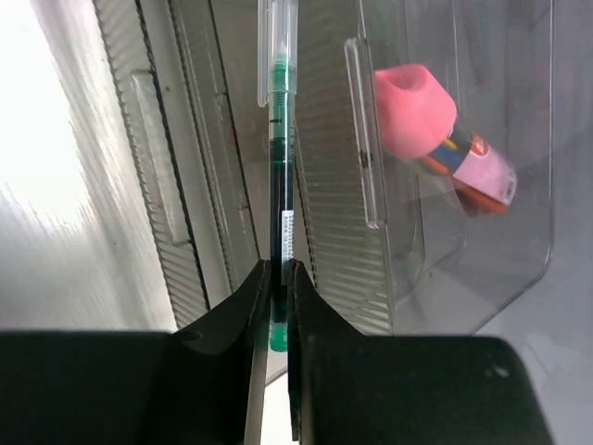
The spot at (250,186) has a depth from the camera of 28.9 centimeters.
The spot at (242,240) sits 29.0 centimeters from the camera.
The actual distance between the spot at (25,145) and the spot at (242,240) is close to 15.1 centimeters.
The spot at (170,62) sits 24.1 centimeters from the camera.
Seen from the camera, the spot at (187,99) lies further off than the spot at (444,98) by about 6.7 centimeters.
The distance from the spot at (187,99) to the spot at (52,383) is 25.0 centimeters.
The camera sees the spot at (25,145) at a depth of 19.7 centimeters.
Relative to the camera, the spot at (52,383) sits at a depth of 3.1 centimeters.
